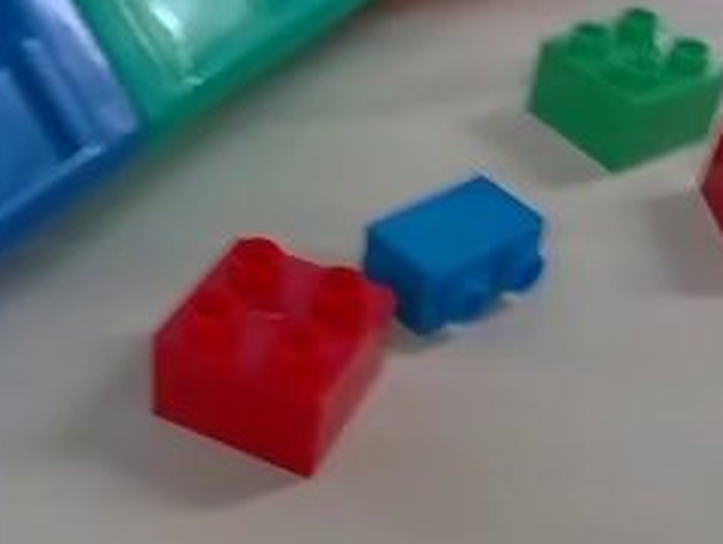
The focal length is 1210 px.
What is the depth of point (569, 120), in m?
0.28
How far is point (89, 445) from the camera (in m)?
0.21
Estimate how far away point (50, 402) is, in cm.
21.4
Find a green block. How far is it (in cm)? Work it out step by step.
Location: (630, 89)
Edges: (583, 148), (667, 36)
Span in the image = sqrt((667 - 583)^2 + (148 - 36)^2) = 140 px
Actual span ≈ 3.4 cm
Depth = focal length * actual span / span in the image = 1210 * 3.4 / 140 = 29.4 cm
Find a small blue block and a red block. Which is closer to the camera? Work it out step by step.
Small blue block: pixel (454, 253), depth ≈ 22.6 cm
Red block: pixel (271, 354), depth ≈ 19.7 cm
Depths: 19.7 < 22.6
Closer: red block
